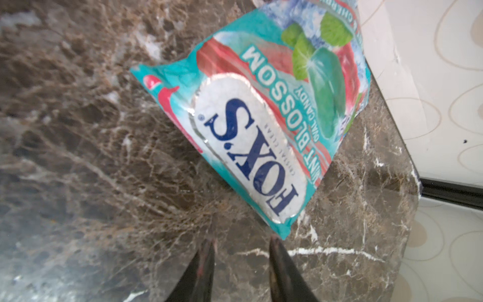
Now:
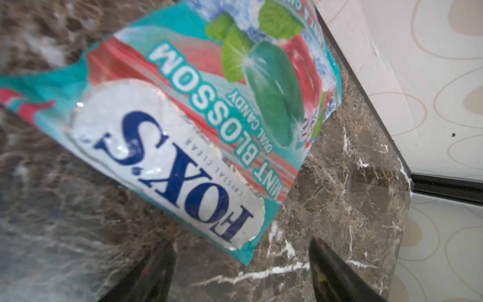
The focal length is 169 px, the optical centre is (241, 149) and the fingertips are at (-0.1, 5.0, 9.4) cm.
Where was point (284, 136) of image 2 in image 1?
[329, 128]
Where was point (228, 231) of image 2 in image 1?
[279, 205]
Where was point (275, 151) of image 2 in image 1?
[320, 141]
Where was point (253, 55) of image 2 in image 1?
[314, 59]
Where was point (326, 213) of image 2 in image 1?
[345, 205]
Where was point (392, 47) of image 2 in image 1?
[414, 55]
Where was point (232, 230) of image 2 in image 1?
[282, 204]
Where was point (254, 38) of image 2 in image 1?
[316, 45]
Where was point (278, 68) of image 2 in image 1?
[331, 70]
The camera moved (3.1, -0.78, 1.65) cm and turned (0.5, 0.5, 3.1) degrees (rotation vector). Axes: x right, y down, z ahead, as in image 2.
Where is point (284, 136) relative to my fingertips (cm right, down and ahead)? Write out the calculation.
Match in image 1: (329, 128)
Lens distortion: small
Without the rotation = (329, 128) rotated by (-0.5, -0.5, -3.1) degrees = (326, 125)
Shift in x = 326 − 284 = 42 px
Pixels from centre = 326 − 241 = 85 px
Depth = (focal length × move right − pixels from centre × move ahead) ÷ shift = (169 × 3.1 − 85 × 1.65) ÷ 42 = (523.9 − 140.25) ÷ 42 = 383.65 ÷ 42 = 9.1 cm
Right of the camera = (x − centre x) × depth ÷ focal length = (284 − 241) × 9.1 ÷ 169 = 2.3 cm
Down from the camera = (y − centre y) × depth ÷ focal length = (136 − 149) × 9.1 ÷ 169 = -0.7 cm
Offset = (right, down, depth) − fingertips = (2.3, -0.7, 9.1) − (-0.1, 5.0, 9.4) = (2.4, -5.7, -0.3) cm
Would closing now pinch that exact spot? no
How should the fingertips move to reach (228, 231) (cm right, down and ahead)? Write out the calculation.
Match in image 1: (279, 205)
Lens distortion: small
Without the rotation = (279, 205) rotated by (-0.5, -0.5, -3.1) degrees = (281, 204)
Shift in x = 281 − 228 = 53 px
Pixels from centre = 281 − 241 = 40 px
Depth = (focal length × move right − pixels from centre × move ahead) ÷ shift = (169 × 3.1 − 40 × 1.65) ÷ 53 = (523.9 − 66) ÷ 53 = 457.9 ÷ 53 = 8.6 cm
Right of the camera ≈ -0.6 cm
Down from the camera ≈ 3.9 cm
Offset = (right, down, depth) − fingertips = (-0.6, 3.9, 8.6) − (-0.1, 5.0, 9.4) = (-0.5, -1.1, -0.8) cm
Would closing now pinch that exact spot? maybe
